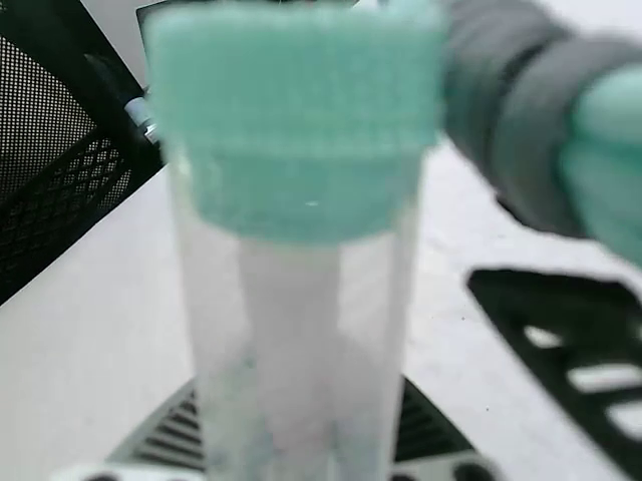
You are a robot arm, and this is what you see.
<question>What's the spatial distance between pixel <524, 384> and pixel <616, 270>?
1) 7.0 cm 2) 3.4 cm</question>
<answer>1</answer>
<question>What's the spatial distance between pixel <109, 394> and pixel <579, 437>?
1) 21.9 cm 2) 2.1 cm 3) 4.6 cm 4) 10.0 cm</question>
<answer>1</answer>
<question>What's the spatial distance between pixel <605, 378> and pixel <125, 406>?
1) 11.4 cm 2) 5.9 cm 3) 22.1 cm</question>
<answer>3</answer>
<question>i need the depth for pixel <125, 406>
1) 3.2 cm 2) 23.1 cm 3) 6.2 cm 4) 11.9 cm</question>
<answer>2</answer>
